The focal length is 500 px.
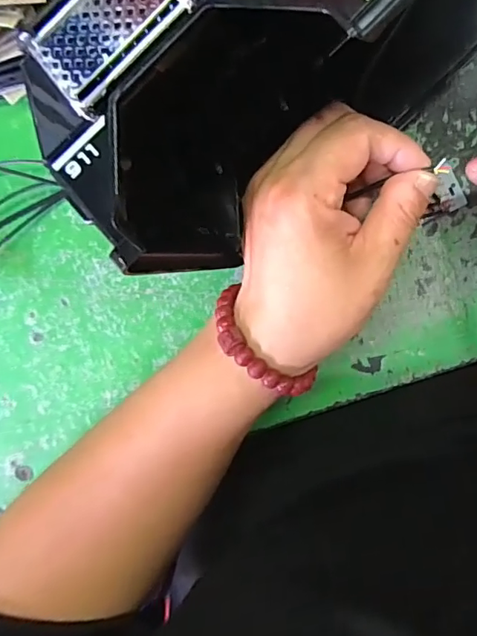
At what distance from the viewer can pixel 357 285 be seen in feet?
0.652

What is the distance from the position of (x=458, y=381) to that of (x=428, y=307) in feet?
0.222

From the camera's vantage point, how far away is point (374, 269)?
0.655 ft

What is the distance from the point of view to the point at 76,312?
11.88 inches

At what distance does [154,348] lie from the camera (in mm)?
300

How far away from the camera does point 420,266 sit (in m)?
0.259

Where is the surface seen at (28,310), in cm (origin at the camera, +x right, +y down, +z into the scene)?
(-10.2, -1.1, 30.5)

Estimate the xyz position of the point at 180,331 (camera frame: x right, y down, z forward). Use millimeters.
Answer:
(-25, 2, 295)

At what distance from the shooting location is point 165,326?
295mm

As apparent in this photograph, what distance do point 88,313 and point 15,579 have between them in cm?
11.8

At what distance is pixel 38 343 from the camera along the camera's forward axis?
0.309 m

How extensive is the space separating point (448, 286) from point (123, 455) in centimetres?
17.9

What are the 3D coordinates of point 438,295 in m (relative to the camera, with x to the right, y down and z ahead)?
(0.114, -0.014, 0.262)

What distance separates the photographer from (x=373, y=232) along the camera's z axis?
0.662 feet

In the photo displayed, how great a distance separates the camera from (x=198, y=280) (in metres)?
0.285

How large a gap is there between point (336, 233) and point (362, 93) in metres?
0.075
